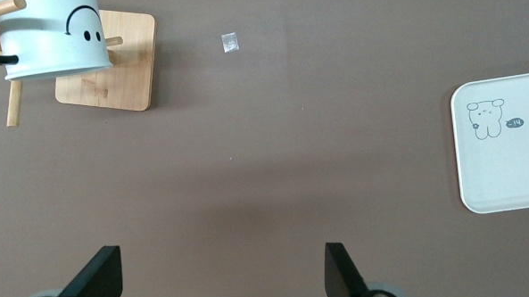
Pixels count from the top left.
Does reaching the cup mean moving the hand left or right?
left

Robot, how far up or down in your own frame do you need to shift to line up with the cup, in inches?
4.8 in up

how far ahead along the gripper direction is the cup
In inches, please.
5.7 in

